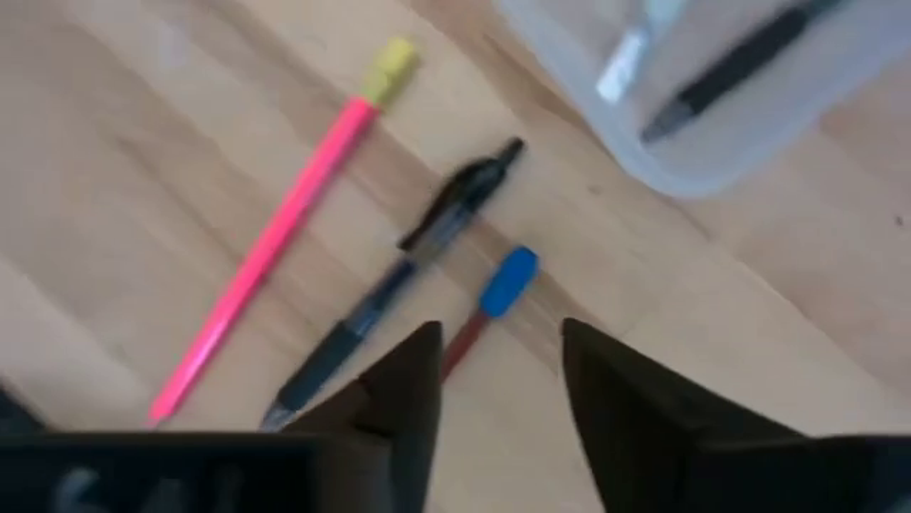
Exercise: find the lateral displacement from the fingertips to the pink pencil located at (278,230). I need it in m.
0.077 m left.
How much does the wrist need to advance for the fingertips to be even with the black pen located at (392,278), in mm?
55 mm.
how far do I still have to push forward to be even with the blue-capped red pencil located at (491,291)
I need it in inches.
1.9 in.
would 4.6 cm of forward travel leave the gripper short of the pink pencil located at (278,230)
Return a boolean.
True
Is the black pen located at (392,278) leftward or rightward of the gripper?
Left.
